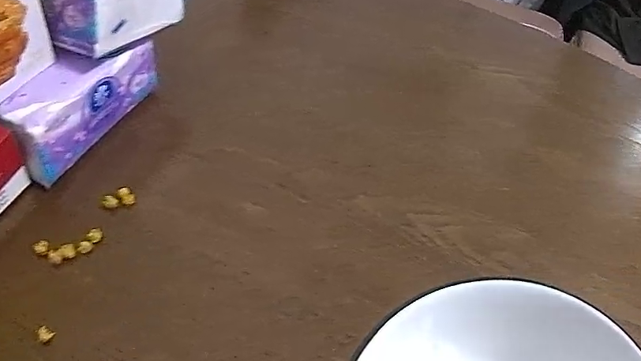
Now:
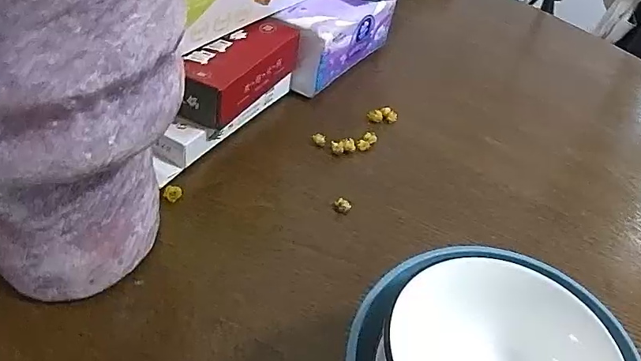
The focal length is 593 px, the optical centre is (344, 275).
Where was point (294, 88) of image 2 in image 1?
[35, 178]
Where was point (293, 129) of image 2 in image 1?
[27, 233]
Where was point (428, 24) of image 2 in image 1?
[232, 38]
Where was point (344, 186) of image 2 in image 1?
[54, 307]
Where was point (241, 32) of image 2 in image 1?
out of view
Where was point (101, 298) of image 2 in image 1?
out of view
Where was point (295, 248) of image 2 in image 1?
out of view
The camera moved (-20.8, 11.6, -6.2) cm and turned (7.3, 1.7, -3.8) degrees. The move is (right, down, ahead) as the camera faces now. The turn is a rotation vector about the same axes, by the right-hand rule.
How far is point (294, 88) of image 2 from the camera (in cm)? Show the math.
In image 1: (35, 178)
Lens distortion: too large to triangulate
Estimated depth ≈ 47.1 cm
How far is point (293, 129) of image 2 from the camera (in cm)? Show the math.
In image 1: (27, 233)
Lens distortion: too large to triangulate
Estimated depth ≈ 44.8 cm
